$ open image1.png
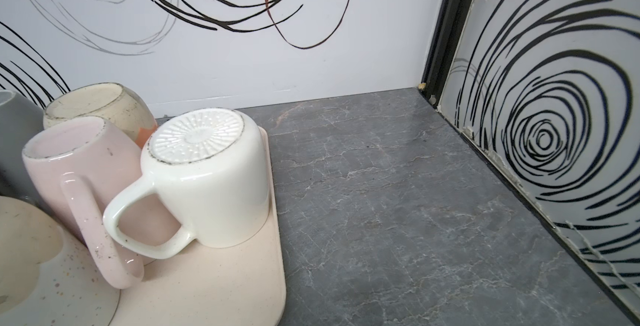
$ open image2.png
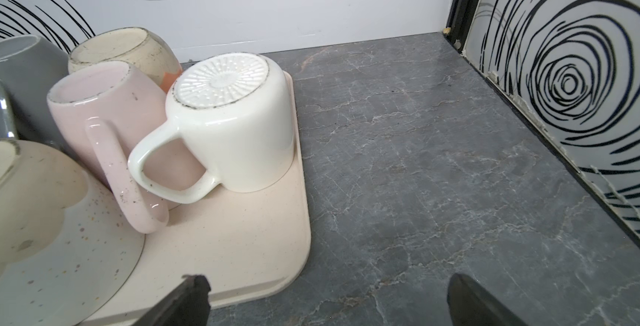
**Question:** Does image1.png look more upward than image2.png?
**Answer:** Yes

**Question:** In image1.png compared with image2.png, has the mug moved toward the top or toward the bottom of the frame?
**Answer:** Toward the bottom

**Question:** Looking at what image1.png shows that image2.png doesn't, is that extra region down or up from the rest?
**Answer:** Up

